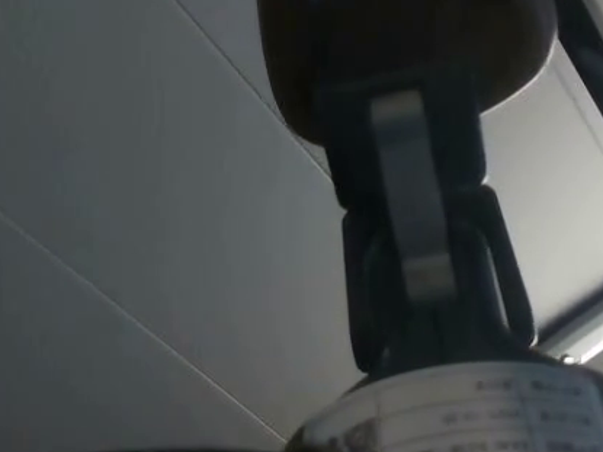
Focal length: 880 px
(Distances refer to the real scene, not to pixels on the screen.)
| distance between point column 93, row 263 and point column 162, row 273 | 0.10 meters. |
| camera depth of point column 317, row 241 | 1.36 meters. |
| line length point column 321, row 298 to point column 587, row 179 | 0.47 meters. |
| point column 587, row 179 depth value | 1.44 meters. |
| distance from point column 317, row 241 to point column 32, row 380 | 0.50 meters. |
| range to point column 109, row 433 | 1.49 meters. |
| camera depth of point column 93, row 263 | 1.31 meters. |
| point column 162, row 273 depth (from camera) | 1.34 meters. |
